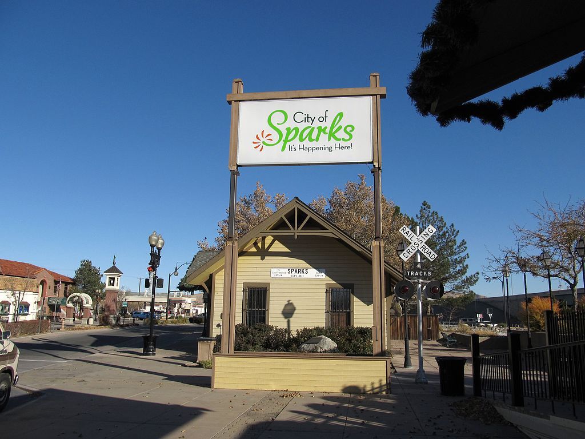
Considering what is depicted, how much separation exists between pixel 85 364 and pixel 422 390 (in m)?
11.6

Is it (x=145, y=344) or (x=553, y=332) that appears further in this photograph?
(x=145, y=344)

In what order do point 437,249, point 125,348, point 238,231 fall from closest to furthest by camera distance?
1. point 125,348
2. point 238,231
3. point 437,249

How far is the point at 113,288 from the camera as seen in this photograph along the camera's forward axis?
179 feet

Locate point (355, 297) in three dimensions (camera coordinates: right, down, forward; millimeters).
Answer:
(2257, 2789, 17312)

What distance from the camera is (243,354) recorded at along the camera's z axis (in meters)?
11.7

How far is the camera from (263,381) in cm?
1144

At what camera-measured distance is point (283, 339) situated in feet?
55.0

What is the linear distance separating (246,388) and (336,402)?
8.18 feet

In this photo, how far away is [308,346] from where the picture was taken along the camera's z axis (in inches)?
590

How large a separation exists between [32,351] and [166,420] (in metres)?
16.2

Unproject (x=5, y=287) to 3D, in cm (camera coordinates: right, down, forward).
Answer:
(-2941, 699, 4959)

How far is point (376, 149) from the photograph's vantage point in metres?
12.2

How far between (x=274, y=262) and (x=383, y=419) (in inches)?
387

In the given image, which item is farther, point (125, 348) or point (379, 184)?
point (125, 348)

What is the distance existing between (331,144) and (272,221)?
4.82 m

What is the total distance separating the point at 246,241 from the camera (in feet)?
54.4

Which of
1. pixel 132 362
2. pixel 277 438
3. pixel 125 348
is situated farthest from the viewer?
pixel 125 348

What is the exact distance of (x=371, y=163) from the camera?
12.2 metres

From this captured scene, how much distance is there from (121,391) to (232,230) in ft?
15.0

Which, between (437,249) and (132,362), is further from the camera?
(437,249)

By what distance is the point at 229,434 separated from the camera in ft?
24.0

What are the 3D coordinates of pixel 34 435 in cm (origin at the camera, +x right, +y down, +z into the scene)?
(-382, 320, 717)
